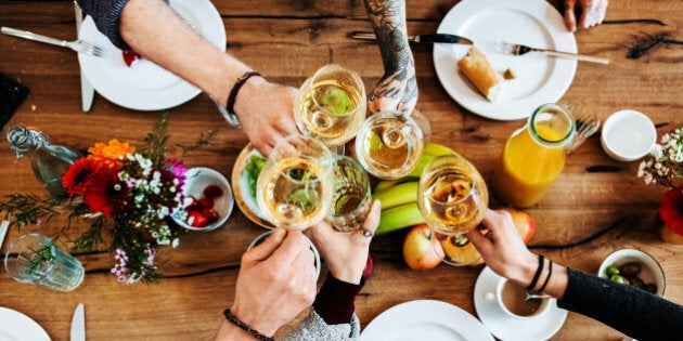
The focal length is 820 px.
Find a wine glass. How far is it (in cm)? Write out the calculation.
Pixel: (452, 205)
Edges: (448, 155), (459, 265)
Apparent size = √((459 − 448)² + (265 − 155)²) = 111 px
Real size ≈ 14.9 cm
Distance = focal length × real size / apparent size = 820 × 14.9 / 111 = 110.1 cm
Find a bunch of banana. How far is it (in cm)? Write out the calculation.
Pixel: (404, 194)
Edges: (378, 235), (437, 143)
Apparent size = √((437 − 378)² + (235 − 143)²) = 109 px
Real size ≈ 16.8 cm
Distance = focal length × real size / apparent size = 820 × 16.8 / 109 = 126.4 cm
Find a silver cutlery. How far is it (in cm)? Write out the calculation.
Pixel: (419, 38)
Edges: (351, 35), (471, 40)
Apparent size = √((471 − 351)² + (40 − 35)²) = 120 px
Real size ≈ 19.6 cm
Distance = focal length × real size / apparent size = 820 × 19.6 / 120 = 133.9 cm
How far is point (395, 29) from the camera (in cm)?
131.8
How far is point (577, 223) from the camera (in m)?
1.328
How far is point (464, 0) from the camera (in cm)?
138.3
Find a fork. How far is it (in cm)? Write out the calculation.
Pixel: (549, 52)
Edges: (495, 46), (608, 61)
Apparent size = √((608 − 495)² + (61 − 46)²) = 114 px
Real size ≈ 18.8 cm
Distance = focal length × real size / apparent size = 820 × 18.8 / 114 = 135.2 cm
